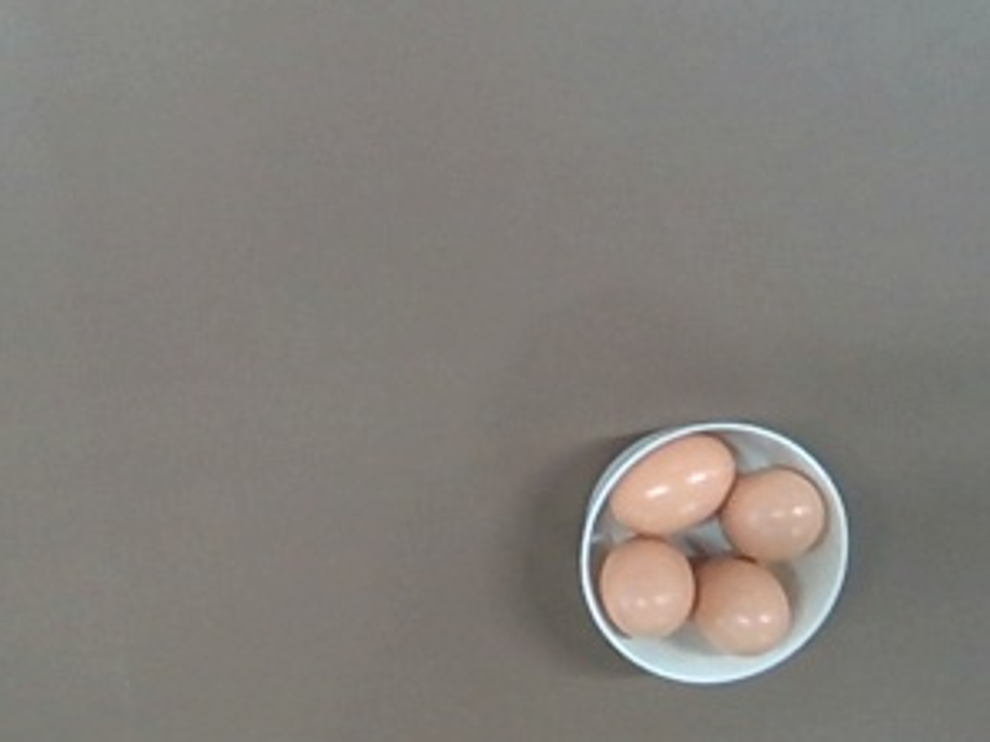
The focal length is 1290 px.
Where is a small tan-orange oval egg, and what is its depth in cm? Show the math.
Pixel: (680, 481)
Edge pixels: (617, 516), (732, 459)
Apparent size = √((732 − 617)² + (516 − 459)²) = 128 px
Physical size ≈ 5.7 cm
Distance from the camera = focal length × physical size / apparent size = 1290 × 5.7 / 128 = 57.4 cm
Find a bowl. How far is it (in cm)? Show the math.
Pixel: (812, 581)
Edge pixels: (581, 553), (845, 553)
Apparent size = 845 − 581 = 264 px
Physical size ≈ 11.7 cm
Distance from the camera = focal length × physical size / apparent size = 1290 × 11.7 / 264 = 57.2 cm
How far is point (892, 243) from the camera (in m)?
0.58
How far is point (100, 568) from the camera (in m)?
0.59
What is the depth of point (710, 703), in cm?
61.8
